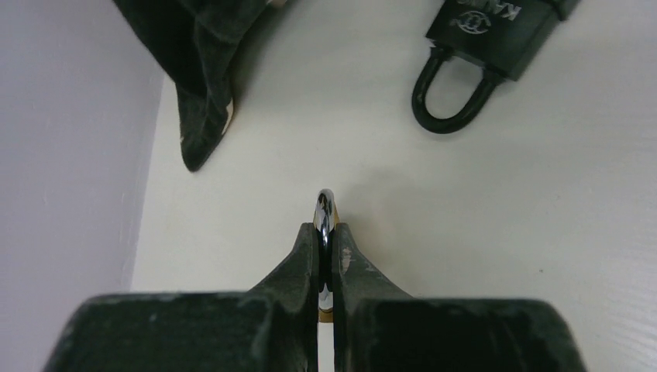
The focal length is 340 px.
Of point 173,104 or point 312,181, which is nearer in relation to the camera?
point 312,181

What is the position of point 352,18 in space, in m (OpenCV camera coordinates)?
(0.013, -0.121, 0.241)

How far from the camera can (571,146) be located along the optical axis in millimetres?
148

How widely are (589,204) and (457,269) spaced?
0.066 m

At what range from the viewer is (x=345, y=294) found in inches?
2.94

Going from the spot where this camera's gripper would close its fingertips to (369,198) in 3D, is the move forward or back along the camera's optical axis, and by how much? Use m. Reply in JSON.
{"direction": "forward", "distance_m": 0.067}

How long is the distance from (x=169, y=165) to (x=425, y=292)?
0.359 metres

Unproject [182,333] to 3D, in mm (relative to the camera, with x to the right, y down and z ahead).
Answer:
(-15, 14, 32)

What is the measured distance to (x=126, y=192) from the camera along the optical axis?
470mm

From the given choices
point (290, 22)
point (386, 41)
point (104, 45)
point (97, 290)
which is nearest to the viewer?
point (386, 41)

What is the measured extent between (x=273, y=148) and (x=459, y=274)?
17.9 cm

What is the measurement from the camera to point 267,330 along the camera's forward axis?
0.034 m

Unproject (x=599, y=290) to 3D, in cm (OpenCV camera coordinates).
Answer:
(11.0, 4.3, 13.7)

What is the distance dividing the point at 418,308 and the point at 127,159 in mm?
526

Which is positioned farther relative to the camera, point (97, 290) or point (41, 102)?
point (97, 290)

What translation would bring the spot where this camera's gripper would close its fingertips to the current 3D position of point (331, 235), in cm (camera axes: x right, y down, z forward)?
(0.1, -0.1, -2.5)

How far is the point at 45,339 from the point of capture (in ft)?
1.392

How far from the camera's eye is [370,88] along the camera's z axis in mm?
224

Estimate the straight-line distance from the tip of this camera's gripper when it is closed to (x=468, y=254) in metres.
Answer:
0.077

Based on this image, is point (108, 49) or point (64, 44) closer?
point (64, 44)

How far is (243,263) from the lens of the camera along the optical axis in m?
0.299

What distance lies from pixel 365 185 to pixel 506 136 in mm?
88

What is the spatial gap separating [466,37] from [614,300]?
0.424 feet

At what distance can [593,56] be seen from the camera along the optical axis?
14.5 cm

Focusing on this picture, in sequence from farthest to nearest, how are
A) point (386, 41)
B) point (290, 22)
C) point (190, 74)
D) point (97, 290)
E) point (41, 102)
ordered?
point (97, 290)
point (41, 102)
point (190, 74)
point (290, 22)
point (386, 41)

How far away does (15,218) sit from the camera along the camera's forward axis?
38.9 cm

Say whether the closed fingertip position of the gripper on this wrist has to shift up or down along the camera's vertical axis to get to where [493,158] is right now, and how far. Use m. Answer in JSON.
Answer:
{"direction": "up", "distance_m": 0.033}
